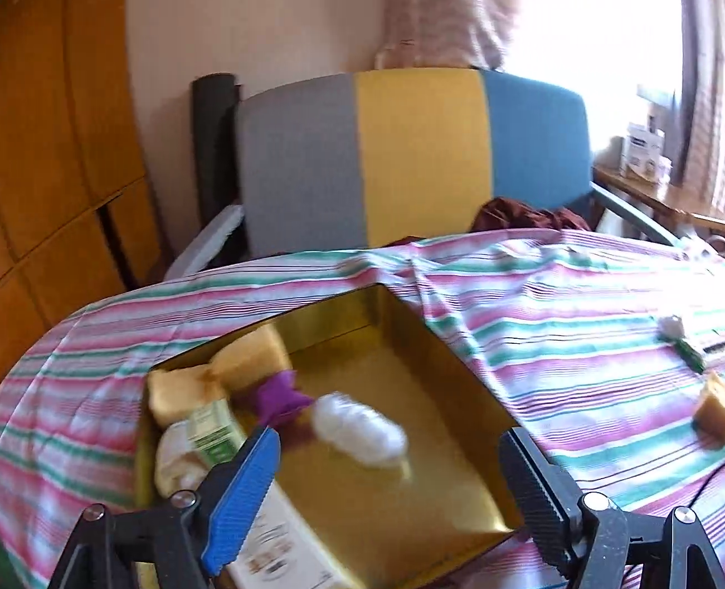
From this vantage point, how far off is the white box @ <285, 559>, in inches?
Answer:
5.5
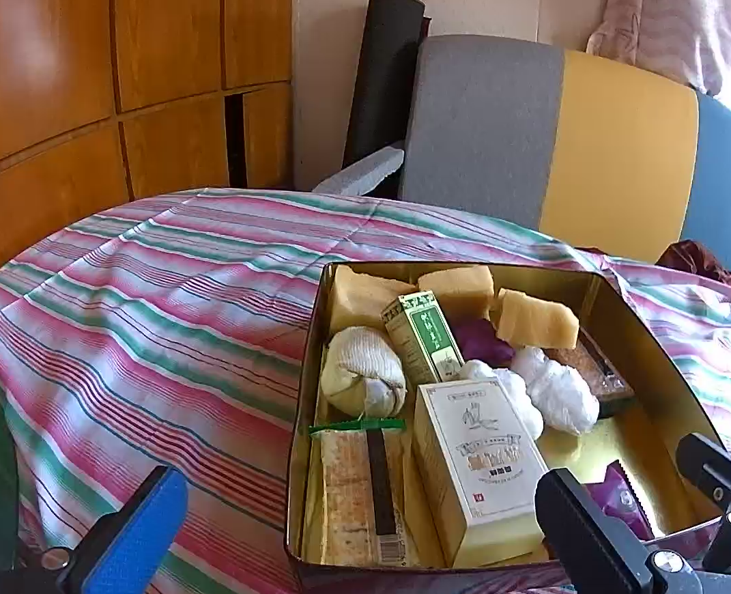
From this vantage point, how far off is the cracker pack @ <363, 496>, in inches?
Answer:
7.8
